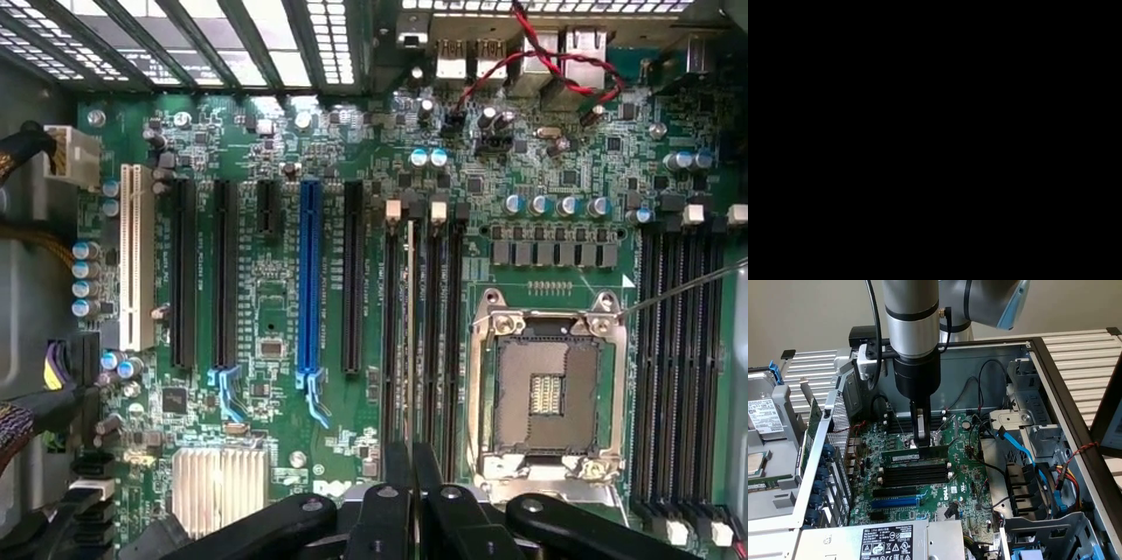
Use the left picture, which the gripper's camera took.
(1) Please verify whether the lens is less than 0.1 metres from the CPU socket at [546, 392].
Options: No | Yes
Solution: No
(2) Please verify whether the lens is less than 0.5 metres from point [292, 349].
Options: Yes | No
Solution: Yes
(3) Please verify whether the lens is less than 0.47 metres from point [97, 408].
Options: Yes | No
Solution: Yes
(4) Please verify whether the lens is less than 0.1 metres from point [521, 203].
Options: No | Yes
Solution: No
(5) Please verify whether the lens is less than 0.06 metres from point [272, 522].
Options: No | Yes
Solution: No
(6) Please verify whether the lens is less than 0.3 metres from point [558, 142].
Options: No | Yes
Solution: Yes
